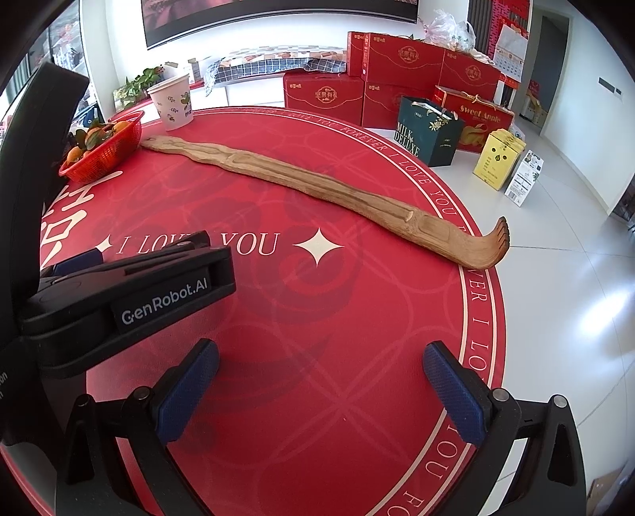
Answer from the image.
Of the spot at pixel 378,140 and the spot at pixel 506,217, which lies nearer to the camera? Tell me briefly. The spot at pixel 378,140.
Quick sanity check: the spot at pixel 397,288 more than 6 centimeters out from the camera? Yes or no? yes
Compare the depth of the spot at pixel 113,201 and the spot at pixel 309,337; which is closer to the camera? Tell me briefly. The spot at pixel 309,337 is closest.
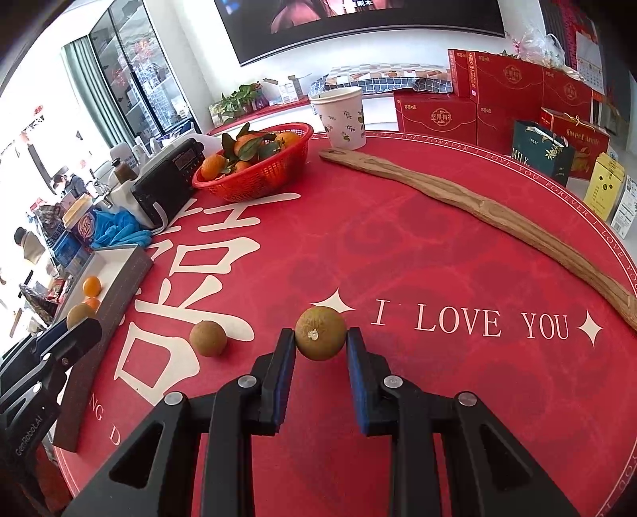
Of the spot at pixel 304,110 and the spot at pixel 213,350, which lies nearer to the camera? Tell me briefly. The spot at pixel 213,350.
Quick sanity check: the spot at pixel 391,219 more than 30 centimeters out from the camera? Yes or no? no
Compare the depth of the spot at pixel 185,385 and the spot at pixel 283,142; which is closer to the camera? Tell me briefly. The spot at pixel 185,385 is closest.
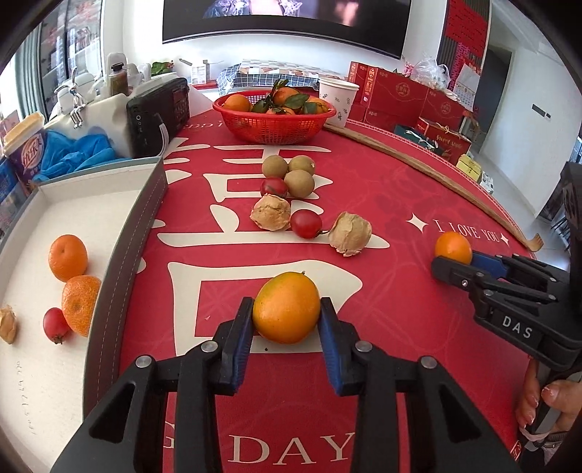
Of the spot at pixel 227,182 and the spot at pixel 270,273, which lies nearer to the camera? Tell me briefly. The spot at pixel 270,273.
Quick sanity check: the spot at pixel 396,334 more than 5 centimeters out from the camera? Yes or no? yes
Compare the depth of the spot at pixel 425,140 and the spot at pixel 129,246; which is closer to the camera? Tell me briefly. The spot at pixel 129,246 is closest.
